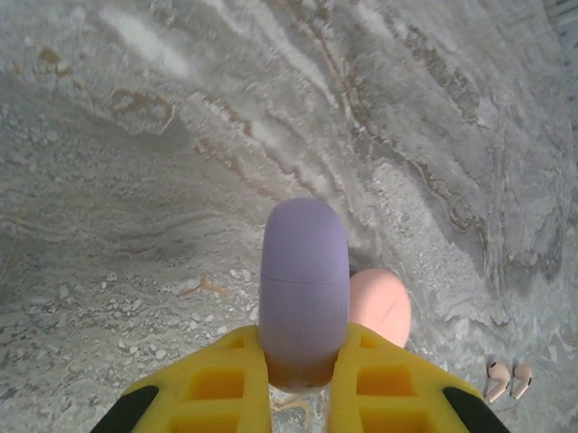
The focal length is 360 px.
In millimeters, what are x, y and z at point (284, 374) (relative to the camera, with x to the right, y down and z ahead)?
(-1, 32, 72)

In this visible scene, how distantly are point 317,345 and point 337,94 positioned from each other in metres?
0.157

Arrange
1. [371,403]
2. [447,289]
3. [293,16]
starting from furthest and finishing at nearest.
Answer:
[447,289], [293,16], [371,403]

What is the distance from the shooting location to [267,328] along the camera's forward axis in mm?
72

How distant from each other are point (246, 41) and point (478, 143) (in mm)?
247

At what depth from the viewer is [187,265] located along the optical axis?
0.132 m

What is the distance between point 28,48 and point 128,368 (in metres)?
0.104

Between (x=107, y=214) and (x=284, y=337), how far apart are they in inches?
3.07

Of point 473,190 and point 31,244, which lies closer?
point 31,244

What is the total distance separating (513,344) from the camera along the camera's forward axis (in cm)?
33.3

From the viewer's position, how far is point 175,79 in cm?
13.4

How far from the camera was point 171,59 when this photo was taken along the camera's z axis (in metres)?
0.134

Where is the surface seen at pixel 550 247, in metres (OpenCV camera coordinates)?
(0.327, 0.039, 0.436)

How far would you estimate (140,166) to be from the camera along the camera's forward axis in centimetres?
12.3

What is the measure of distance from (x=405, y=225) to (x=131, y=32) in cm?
18.2

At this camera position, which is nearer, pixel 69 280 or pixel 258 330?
pixel 258 330

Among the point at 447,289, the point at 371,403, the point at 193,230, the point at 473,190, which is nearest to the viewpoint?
the point at 371,403

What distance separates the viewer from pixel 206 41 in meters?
0.144

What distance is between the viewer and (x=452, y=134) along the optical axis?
283 mm

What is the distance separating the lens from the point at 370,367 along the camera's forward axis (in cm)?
6.6

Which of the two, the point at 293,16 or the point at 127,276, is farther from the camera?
the point at 293,16

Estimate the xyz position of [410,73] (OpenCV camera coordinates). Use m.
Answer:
(0.087, -0.101, 0.248)

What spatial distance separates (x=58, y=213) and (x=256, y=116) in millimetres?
88
